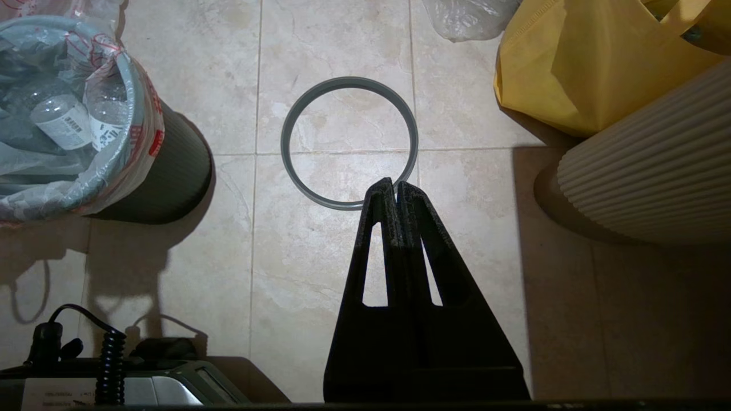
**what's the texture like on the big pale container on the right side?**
it has narrow ridges running along its side.

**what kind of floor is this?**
it's a light beige tiled floor.

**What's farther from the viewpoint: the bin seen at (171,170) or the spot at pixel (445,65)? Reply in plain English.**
Comparing how far the bin seen at (171,170) and the spot at pixel (445,65) are from the camera, the farther is the spot at pixel (445,65).

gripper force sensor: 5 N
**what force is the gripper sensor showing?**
5 N

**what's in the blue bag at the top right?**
the bag at the top right is actually yellow, not blue.

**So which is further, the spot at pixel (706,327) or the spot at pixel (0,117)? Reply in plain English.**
Of the spot at pixel (706,327) and the spot at pixel (0,117), the one farther from the camera is the spot at pixel (706,327).

